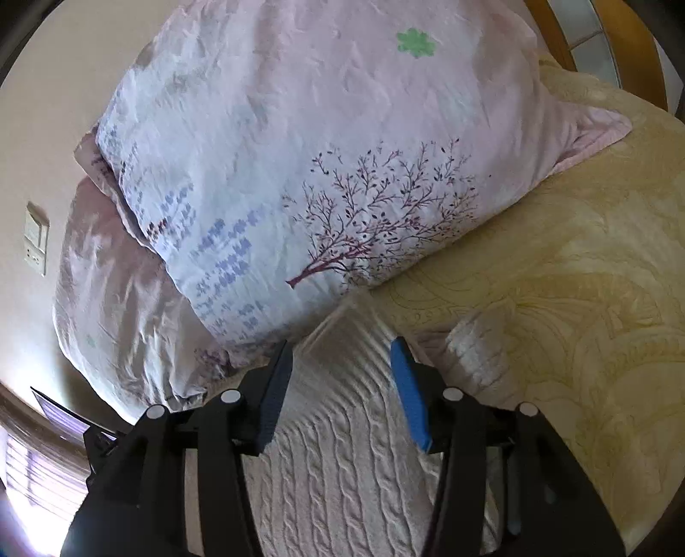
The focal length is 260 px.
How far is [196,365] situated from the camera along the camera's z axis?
286 millimetres

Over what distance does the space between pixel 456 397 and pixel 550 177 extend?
18.6cm

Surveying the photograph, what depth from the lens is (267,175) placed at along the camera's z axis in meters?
0.148

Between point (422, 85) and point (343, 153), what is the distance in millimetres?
61

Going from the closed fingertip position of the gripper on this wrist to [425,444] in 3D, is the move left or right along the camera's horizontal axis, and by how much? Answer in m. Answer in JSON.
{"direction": "right", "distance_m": 0.024}

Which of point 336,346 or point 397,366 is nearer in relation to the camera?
point 397,366

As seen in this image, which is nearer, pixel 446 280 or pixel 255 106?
pixel 255 106

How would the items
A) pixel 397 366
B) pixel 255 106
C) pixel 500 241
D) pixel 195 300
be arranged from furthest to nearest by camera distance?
pixel 195 300, pixel 500 241, pixel 255 106, pixel 397 366

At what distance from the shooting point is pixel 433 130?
12.2 centimetres

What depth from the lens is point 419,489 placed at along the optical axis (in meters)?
0.096

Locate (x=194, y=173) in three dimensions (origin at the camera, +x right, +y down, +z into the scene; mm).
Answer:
(-110, -79, 162)

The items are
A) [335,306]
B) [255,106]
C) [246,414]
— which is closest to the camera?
[246,414]

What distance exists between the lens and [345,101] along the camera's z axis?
0.121 m

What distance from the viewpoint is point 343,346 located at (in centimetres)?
15.2

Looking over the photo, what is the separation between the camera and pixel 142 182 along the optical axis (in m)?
0.189

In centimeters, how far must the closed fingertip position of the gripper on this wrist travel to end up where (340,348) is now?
2.4

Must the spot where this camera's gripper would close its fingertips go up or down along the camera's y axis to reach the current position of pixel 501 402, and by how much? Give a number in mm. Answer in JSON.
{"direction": "down", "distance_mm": 22}

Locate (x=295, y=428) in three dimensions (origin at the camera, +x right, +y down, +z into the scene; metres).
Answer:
(-0.034, 0.108, 0.168)

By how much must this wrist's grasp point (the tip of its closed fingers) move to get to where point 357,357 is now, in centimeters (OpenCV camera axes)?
(0.7, 0.9, 2.1)

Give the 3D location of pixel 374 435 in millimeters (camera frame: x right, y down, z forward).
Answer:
(18, 89, 131)

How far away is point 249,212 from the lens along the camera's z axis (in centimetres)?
16.3

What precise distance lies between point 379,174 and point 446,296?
3.64 inches

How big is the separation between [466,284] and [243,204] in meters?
0.159

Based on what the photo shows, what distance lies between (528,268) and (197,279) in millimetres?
261

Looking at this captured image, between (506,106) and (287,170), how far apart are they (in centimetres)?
14.2

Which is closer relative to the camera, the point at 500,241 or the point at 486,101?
the point at 486,101

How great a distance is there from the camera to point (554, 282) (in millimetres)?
120
